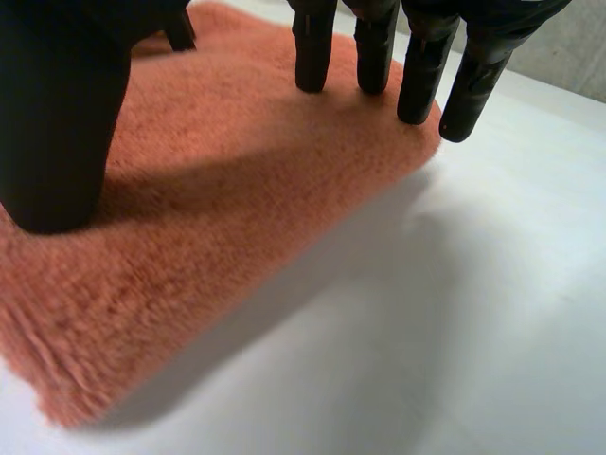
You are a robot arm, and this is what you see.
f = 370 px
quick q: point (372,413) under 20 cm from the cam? yep
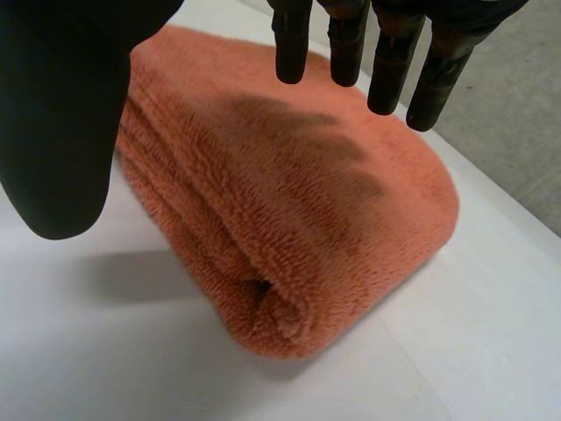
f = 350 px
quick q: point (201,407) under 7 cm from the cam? nope
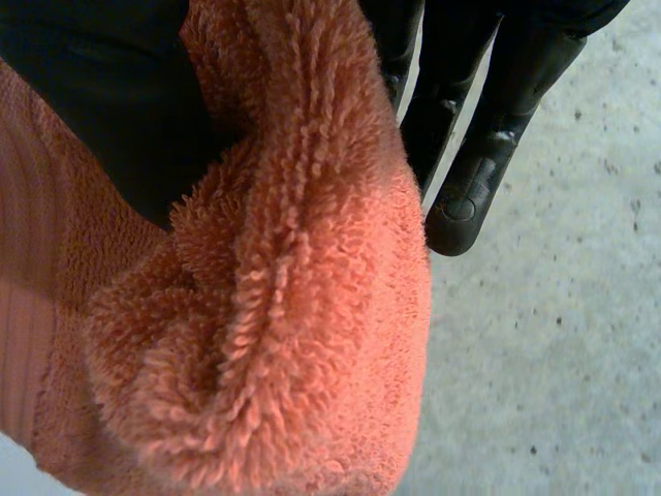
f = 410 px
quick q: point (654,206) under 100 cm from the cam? yep
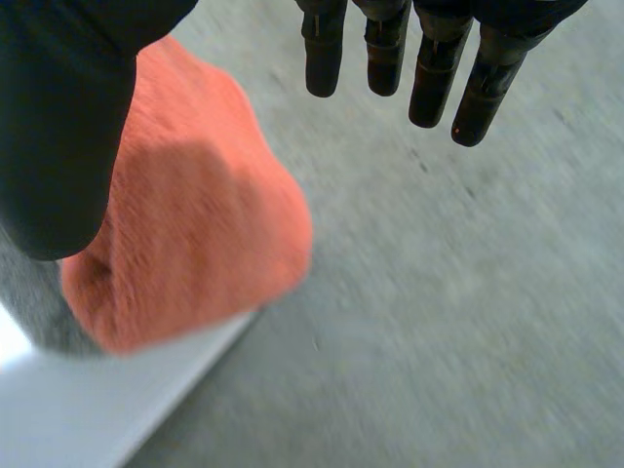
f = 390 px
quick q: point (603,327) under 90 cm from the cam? yep
